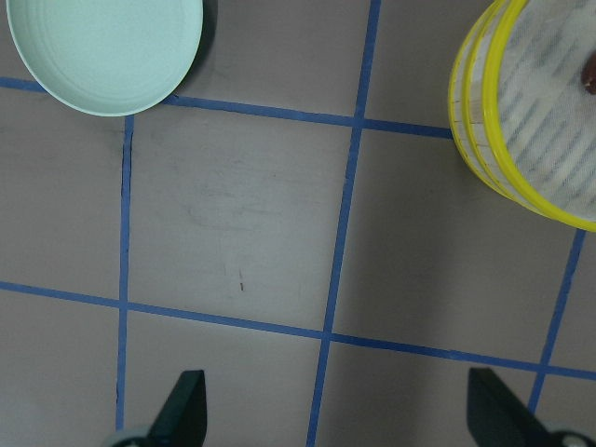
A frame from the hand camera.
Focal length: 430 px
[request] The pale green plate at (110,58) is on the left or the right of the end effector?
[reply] Left.
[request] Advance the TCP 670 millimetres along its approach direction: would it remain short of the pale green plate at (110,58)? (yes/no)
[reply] No.
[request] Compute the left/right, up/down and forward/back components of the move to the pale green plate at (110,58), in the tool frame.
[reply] Left by 210 millimetres, up by 199 millimetres and forward by 307 millimetres.
